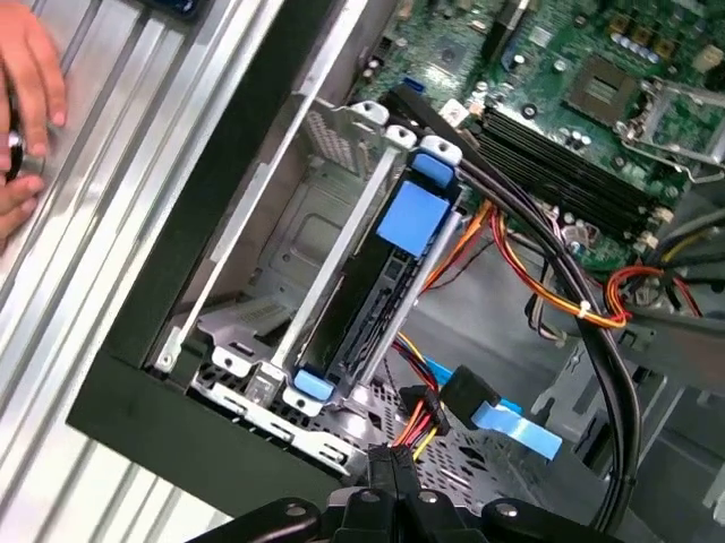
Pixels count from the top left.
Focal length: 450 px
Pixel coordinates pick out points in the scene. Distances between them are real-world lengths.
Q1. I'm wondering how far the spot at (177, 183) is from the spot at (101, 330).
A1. 0.13 meters.

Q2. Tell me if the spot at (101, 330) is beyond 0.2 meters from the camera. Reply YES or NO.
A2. YES.

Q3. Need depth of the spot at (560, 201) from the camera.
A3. 0.32 meters.

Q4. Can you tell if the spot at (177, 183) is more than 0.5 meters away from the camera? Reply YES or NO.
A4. NO.

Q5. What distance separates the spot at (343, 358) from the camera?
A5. 0.20 meters.

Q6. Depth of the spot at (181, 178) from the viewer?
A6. 0.35 meters.

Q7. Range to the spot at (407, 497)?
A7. 0.11 meters.

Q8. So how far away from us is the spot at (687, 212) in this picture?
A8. 0.33 meters.

